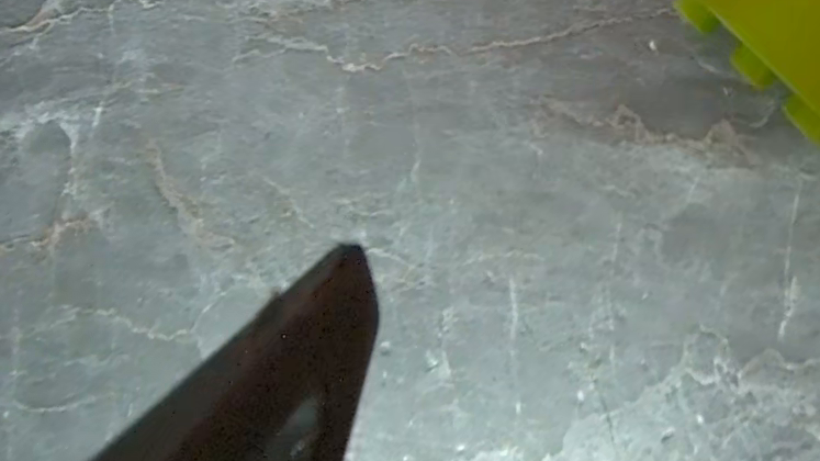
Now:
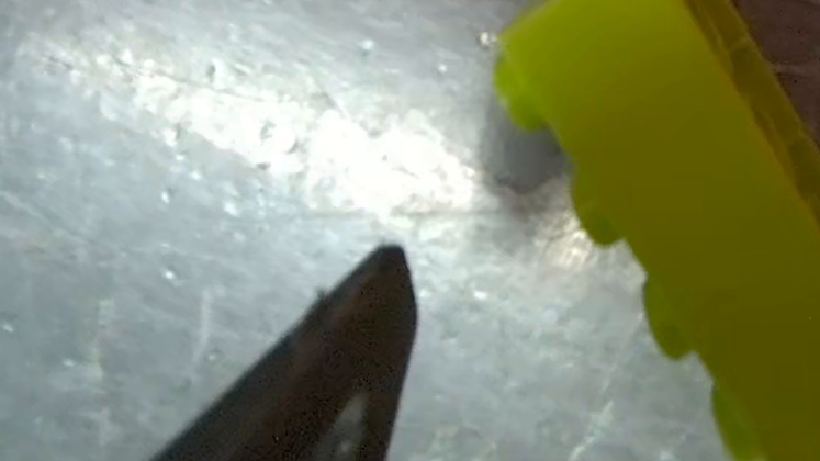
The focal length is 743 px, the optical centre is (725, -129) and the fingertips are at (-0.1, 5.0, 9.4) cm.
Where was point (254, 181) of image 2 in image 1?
[529, 188]
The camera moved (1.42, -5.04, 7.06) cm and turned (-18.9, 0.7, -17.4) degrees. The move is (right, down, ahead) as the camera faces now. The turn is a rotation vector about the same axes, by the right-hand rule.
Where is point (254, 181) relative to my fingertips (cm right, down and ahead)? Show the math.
Same point in image 1: (529, 188)
Lens distortion: small
Corrected for the turn = (529, 188) rotated by (18.9, -0.7, 17.4) degrees = (488, -138)
Shift in y = -138 - 181 = -319 px
Pixels from centre = -138 - (-129) = -9 px
Depth = (focal length · move down - pixels from centre · move ahead) / shift = (743 · (-5.04) - (-9) · 7.06) / (-319) = (-3744.72 - (-63.54)) / (-319) = -3681.18 / (-319) = 11.5 cm
Right of the camera ≈ -7.3 cm
Down from the camera ≈ 4.5 cm
From the fingertips = (right, down, depth) - fingertips = (-7.3, 4.5, 11.5) - (-0.1, 5.0, 9.4) = (-7.2, -0.5, 2.1) cm
Would the fingertips close on that exact spot? no
